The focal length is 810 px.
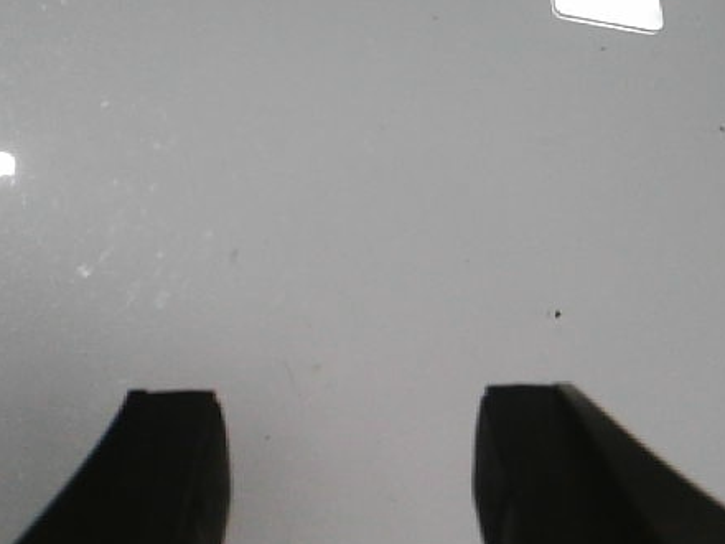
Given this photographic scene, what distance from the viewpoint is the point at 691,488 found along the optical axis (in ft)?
0.28

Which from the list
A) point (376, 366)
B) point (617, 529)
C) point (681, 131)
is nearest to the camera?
point (617, 529)

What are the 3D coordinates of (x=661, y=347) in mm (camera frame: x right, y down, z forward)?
(138, 34, 386)

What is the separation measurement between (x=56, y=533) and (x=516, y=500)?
4.9 cm

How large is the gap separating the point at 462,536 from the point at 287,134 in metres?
0.20

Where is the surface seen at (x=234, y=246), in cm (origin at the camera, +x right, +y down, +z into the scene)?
(-5.7, -1.1, 36.0)

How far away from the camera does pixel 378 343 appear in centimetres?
35.6

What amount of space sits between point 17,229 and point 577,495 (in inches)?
12.02

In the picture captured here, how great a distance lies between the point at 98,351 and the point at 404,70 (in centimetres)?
21.3

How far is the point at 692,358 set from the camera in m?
0.39

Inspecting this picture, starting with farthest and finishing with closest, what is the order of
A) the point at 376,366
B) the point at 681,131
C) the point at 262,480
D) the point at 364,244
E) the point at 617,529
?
the point at 681,131 > the point at 364,244 > the point at 376,366 > the point at 262,480 > the point at 617,529

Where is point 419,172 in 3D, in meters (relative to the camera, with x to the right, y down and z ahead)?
(0.028, -0.049, 0.399)

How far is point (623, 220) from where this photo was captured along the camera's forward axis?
16.25 inches

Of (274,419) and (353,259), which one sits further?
(353,259)

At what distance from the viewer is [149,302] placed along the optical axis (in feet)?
1.12

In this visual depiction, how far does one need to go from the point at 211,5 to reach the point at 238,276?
0.15m

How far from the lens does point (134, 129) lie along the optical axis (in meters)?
0.37

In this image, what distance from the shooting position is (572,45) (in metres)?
0.46

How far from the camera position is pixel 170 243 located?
35.4 centimetres

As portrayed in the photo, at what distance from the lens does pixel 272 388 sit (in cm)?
33.7

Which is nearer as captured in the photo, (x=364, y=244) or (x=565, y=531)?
(x=565, y=531)

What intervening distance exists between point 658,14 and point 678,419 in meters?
0.25

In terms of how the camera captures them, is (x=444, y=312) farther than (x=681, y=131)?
No
